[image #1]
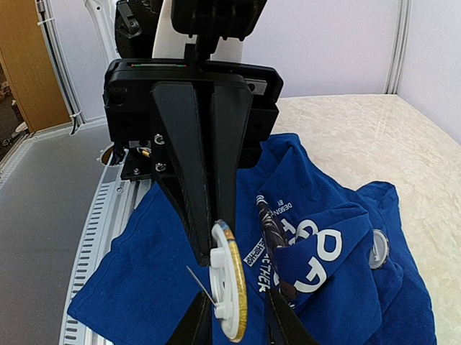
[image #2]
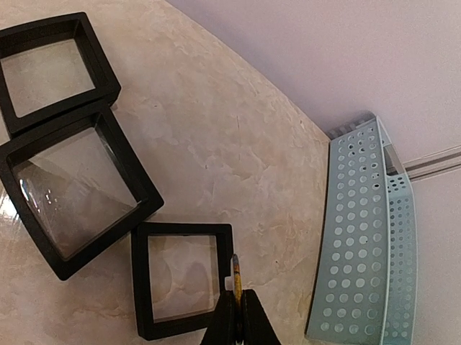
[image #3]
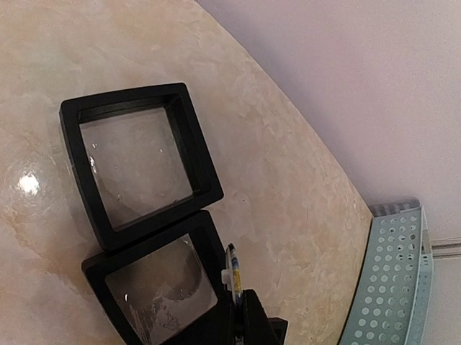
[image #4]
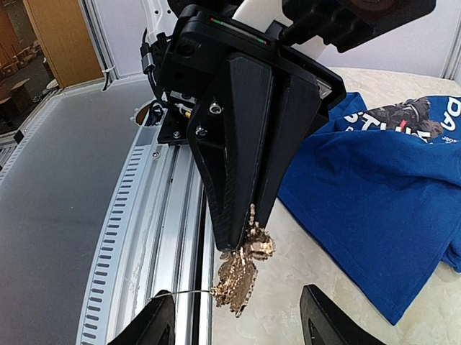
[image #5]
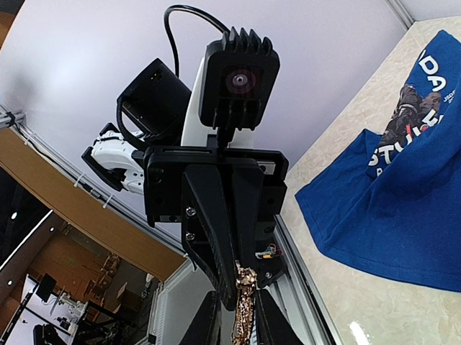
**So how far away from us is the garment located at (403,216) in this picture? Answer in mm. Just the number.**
276

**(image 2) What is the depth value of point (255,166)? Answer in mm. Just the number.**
220

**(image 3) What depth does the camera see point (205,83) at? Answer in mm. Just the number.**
166

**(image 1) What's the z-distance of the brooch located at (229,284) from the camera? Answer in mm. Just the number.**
70

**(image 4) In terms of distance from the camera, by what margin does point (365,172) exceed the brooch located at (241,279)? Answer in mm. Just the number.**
213

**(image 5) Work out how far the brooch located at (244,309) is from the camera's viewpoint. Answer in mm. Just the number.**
88

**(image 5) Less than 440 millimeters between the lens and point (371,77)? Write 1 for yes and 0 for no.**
0

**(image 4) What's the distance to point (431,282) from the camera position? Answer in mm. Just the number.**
196

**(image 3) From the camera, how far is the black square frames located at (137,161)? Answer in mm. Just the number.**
125

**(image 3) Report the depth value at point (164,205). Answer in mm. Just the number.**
131

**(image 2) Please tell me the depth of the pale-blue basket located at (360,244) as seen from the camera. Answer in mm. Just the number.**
218

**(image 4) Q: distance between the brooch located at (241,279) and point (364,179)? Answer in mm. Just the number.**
274

